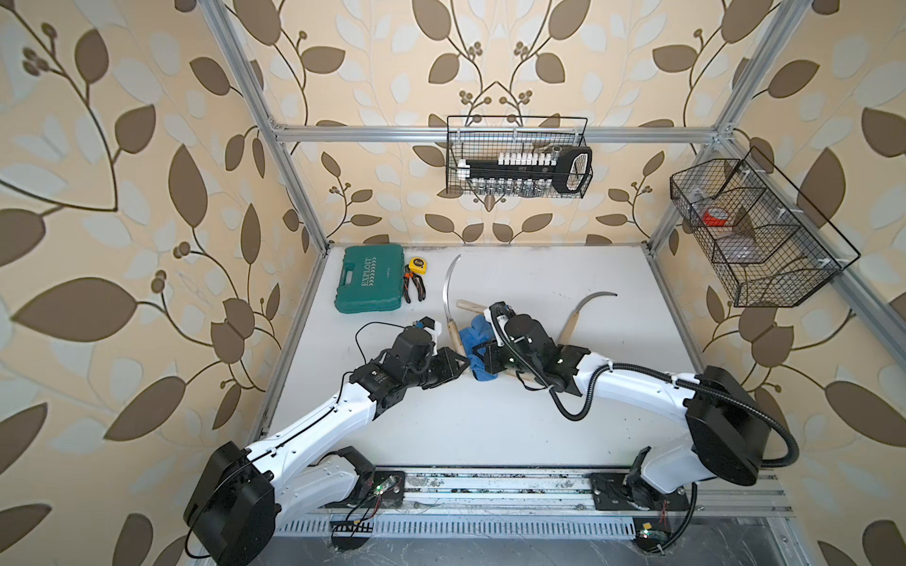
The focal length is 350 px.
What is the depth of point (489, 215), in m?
1.16
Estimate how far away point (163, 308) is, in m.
0.63
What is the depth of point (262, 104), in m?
0.88
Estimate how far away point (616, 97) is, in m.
0.88
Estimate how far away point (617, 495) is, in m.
0.73
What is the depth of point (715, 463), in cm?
45.8
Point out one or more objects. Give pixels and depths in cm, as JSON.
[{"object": "red handled pliers", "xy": [408, 274], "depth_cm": 113.5}, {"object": "yellow tape measure", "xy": [417, 264], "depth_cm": 114.6}, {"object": "red item in basket", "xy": [708, 220], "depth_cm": 82.8}, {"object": "green plastic tool case", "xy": [371, 277], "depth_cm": 107.5}]
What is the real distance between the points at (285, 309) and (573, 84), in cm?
100.3
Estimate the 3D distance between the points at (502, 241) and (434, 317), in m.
0.57
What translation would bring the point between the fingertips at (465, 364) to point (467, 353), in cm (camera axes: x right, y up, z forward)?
0.5, 2.4, 0.5
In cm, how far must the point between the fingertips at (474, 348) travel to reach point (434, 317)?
13.2
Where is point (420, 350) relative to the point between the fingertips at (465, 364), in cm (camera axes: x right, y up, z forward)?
-8.1, 6.9, -17.3
